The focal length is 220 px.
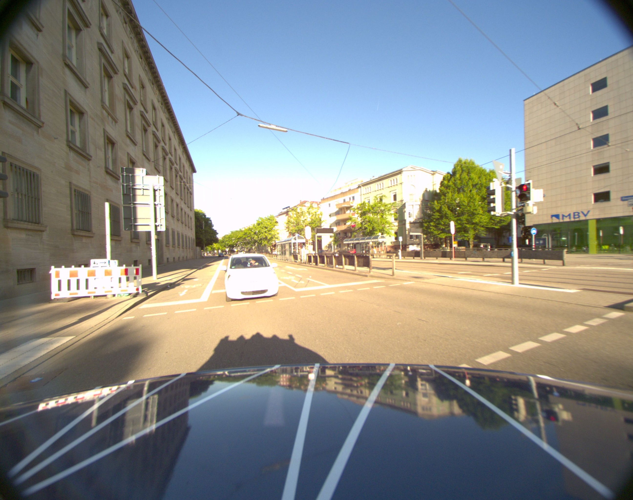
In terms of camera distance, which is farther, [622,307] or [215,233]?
[215,233]

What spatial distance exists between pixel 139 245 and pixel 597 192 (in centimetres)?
4928

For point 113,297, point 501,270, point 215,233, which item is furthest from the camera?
point 215,233

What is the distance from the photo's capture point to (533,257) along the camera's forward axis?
14910mm

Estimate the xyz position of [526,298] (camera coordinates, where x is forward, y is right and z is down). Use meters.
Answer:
(6.07, 5.70, 1.25)

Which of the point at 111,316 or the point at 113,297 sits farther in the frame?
the point at 113,297

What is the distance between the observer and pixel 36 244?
8370 millimetres

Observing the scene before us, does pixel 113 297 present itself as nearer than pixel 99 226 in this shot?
Yes

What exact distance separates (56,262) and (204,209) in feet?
214

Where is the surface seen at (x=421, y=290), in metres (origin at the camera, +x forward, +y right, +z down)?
(7.84, 3.65, 1.35)

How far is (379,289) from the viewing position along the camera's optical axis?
8.64m

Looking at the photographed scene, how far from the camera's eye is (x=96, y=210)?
1234 centimetres

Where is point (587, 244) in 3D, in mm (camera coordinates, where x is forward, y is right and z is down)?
(24376, 29569, -928)

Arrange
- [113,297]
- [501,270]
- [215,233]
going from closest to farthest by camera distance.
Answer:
[113,297] → [501,270] → [215,233]

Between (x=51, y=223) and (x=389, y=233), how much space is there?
4130cm

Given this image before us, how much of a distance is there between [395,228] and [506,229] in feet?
120

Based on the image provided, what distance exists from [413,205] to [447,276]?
3365 cm

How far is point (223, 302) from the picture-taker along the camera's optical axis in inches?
294

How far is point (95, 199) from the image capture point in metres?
12.3

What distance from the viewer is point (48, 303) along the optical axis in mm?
7171

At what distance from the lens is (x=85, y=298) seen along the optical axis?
7.17 meters

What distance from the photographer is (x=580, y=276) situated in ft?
33.1

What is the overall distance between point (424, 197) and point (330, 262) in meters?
34.4
